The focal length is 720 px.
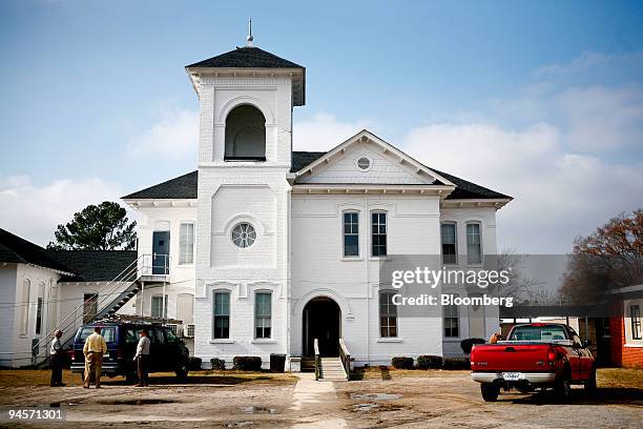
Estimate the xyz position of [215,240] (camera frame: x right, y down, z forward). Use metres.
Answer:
(-4.31, 1.05, 29.27)

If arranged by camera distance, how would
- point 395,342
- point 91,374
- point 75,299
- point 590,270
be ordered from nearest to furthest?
point 91,374 < point 395,342 < point 75,299 < point 590,270

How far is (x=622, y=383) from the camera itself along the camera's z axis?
20812 mm

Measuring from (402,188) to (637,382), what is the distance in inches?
461

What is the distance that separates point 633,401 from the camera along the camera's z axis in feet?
52.9

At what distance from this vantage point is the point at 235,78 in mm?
30234

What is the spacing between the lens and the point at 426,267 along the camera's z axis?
2953 centimetres

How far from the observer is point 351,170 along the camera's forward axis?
97.1ft

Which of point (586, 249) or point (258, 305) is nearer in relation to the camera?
point (258, 305)

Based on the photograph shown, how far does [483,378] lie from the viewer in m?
15.1

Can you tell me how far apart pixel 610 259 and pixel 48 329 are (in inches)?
1548

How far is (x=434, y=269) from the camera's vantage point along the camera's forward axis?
29672mm

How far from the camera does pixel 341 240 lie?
29359 millimetres

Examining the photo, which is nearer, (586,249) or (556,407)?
(556,407)

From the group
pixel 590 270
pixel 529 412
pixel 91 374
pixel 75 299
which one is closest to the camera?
pixel 529 412

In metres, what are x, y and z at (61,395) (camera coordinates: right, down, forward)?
(-6.70, 4.67, 18.47)

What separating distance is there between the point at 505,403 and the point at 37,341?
978 inches

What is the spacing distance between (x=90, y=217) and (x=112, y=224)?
2.12m

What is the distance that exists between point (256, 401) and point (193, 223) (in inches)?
634

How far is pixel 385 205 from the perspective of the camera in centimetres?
2966

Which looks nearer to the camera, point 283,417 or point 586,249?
point 283,417

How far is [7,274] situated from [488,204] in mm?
21403

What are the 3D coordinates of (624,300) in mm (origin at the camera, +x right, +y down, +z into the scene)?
(13052, 3687, 30859)
